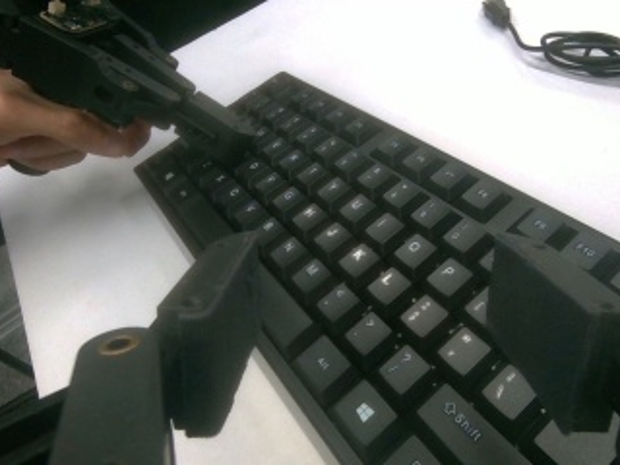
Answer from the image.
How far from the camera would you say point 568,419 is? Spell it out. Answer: seven centimetres
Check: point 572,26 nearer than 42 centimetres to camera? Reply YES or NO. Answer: YES
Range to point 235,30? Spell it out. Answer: forty-four centimetres
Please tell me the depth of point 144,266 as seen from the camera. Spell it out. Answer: twenty-four centimetres
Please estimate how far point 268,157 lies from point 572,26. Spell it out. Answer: twenty-four centimetres
